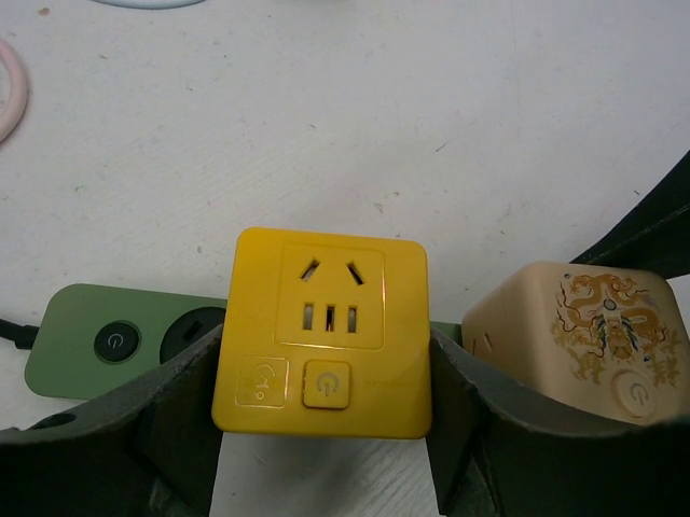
### Tell me how wide the yellow plug is. Use a full sentence.
A grasp on the yellow plug requires a jaw opening of about 5.6 cm.

### Depth to the yellow plug, please. Use a full sentence.
Measured from the camera, the yellow plug is 11.3 cm away.

